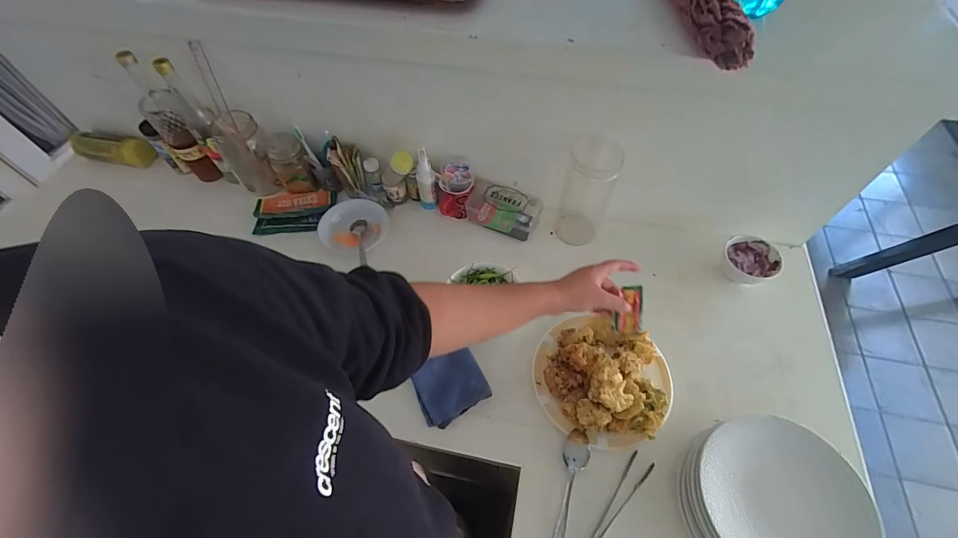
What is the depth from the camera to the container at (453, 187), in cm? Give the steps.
Opposite edges: (456, 156), (454, 218)
True span across the view ≈ 13.1 cm
Span in pixels = √((456 − 454)² + (218 − 156)²) = 62 px
Focal length ≈ 400 px
Distance = focal length × true span ÷ span in pixels = 400 × 13.1 ÷ 62 = 84.5 cm
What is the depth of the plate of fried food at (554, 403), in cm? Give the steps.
Opposite edges: (533, 381), (672, 381)
True span across the view ≈ 22.4 cm
Span in pixels = 672 − 533 = 139 px
Distance = focal length × true span ÷ span in pixels = 400 × 22.4 ÷ 139 = 64.5 cm
